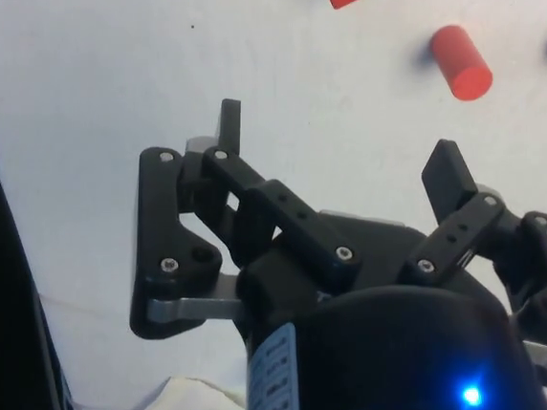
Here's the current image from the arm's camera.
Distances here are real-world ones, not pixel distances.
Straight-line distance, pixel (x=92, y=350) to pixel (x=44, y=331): 7 cm.
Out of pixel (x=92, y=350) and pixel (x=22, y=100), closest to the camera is pixel (x=22, y=100).
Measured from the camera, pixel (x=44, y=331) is 67 cm away.
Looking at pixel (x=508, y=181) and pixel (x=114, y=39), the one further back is pixel (x=508, y=181).
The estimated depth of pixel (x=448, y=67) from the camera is 43 cm.
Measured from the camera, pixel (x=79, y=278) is 63 cm away.
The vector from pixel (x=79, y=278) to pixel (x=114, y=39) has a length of 29 cm.
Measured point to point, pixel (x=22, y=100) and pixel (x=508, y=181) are 45 cm apart.
